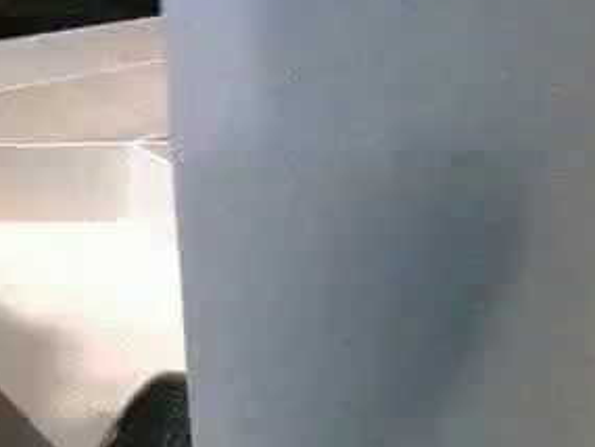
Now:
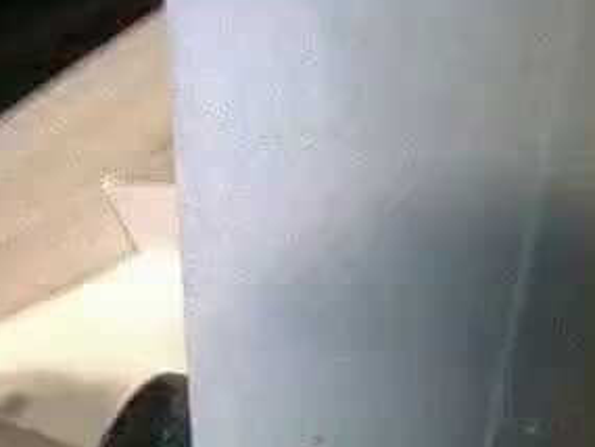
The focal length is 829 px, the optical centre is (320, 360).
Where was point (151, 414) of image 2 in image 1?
on the gripper
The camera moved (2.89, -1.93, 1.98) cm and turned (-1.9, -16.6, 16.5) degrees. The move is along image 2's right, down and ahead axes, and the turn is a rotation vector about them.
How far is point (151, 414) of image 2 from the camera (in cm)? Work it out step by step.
Same point in image 1: it moves with the camera, so can't triangulate
Depth by eye ≈ 7.7 cm
